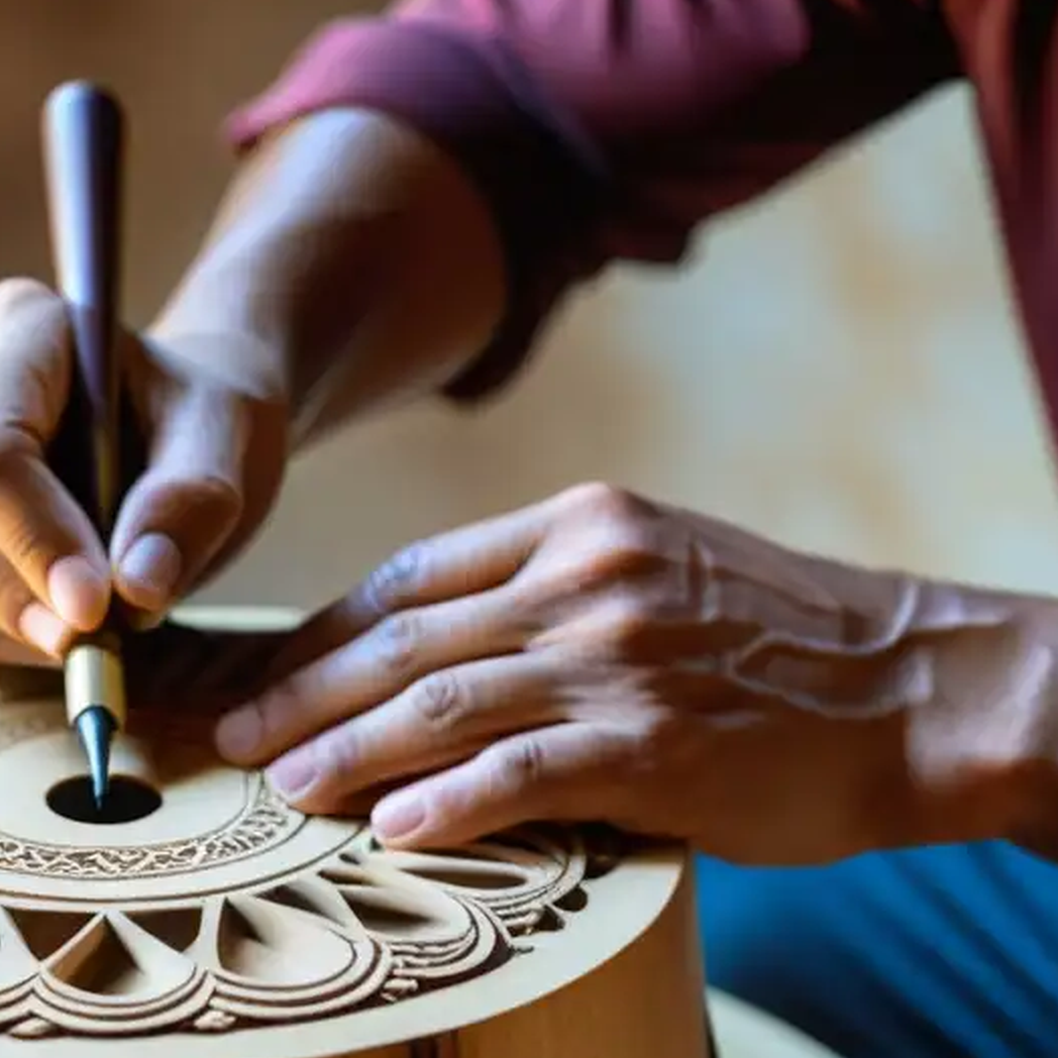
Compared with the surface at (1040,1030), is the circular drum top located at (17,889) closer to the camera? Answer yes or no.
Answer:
yes
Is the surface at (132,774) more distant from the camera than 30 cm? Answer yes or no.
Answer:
yes
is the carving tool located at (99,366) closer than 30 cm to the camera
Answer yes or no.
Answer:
no
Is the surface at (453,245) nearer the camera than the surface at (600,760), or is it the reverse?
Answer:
the surface at (600,760)
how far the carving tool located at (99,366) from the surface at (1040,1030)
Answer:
34.4 cm
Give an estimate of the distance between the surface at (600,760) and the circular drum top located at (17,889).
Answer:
12.8 cm
